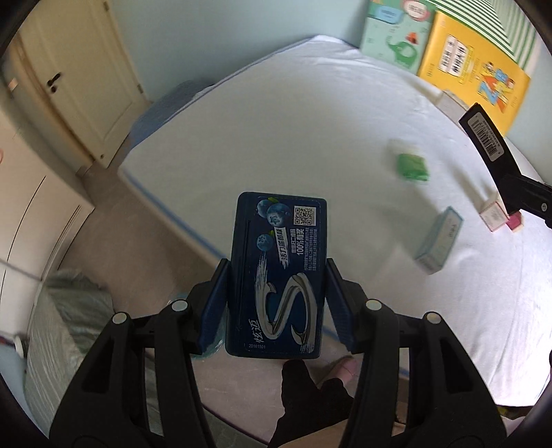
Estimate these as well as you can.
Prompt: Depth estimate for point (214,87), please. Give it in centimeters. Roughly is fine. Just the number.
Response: 35

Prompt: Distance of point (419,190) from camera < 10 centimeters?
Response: No.

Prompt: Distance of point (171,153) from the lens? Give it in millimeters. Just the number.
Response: 265

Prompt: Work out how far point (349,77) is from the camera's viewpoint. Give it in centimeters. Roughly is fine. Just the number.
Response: 37

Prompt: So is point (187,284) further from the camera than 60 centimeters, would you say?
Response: Yes.

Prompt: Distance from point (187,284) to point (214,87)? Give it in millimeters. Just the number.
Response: 822

